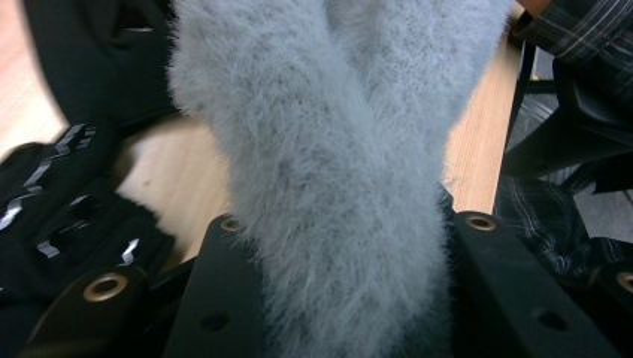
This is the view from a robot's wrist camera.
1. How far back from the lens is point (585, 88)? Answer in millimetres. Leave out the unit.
286
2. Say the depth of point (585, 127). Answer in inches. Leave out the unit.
11.8
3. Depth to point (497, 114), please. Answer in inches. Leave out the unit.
11.2
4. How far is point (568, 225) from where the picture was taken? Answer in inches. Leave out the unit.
14.5
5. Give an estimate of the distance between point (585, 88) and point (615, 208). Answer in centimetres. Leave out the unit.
126.0
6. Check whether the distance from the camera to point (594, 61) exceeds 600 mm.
No.
